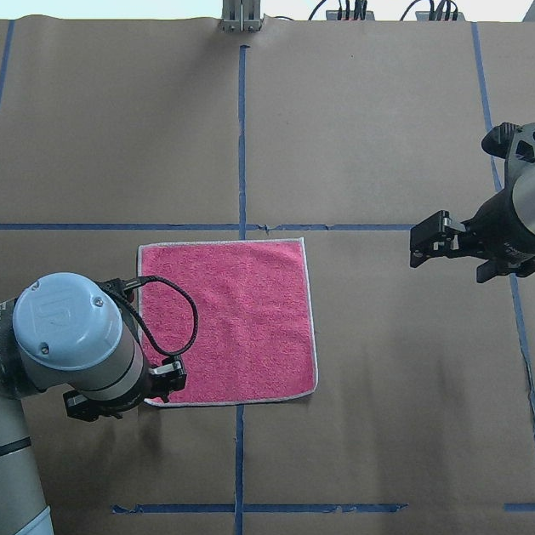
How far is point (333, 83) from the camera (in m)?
0.989
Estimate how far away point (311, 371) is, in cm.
81.6
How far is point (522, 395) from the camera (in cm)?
81.4
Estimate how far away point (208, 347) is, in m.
0.827
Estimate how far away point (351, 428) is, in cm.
79.3
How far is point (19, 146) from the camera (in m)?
0.941
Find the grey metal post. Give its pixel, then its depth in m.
(241, 12), 0.992 m
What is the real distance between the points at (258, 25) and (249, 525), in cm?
80.2
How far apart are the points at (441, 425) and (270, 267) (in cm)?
32.2
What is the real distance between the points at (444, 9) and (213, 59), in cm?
46.4
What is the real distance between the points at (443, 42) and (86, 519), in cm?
94.0
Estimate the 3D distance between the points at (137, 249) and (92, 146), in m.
0.197
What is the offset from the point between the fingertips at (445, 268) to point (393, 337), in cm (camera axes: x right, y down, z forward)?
-4.0, 9.2, 10.3
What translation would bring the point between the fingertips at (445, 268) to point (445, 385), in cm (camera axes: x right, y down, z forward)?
2.6, 15.7, 8.1
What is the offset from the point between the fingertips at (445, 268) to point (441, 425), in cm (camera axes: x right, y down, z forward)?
1.4, 20.7, 5.9
